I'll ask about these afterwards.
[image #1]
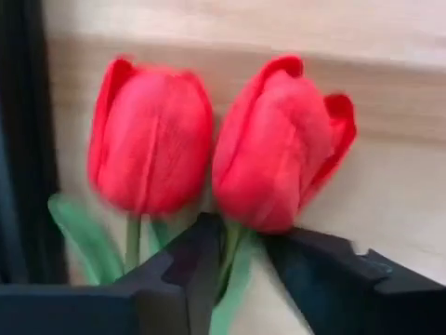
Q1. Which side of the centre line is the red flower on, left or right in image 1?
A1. left

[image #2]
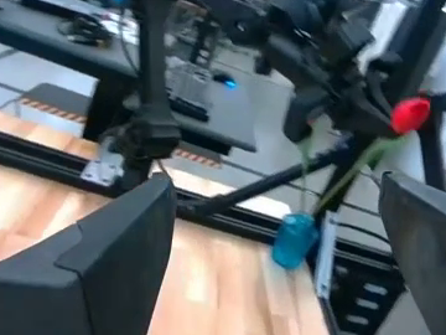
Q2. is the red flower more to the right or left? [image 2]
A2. right

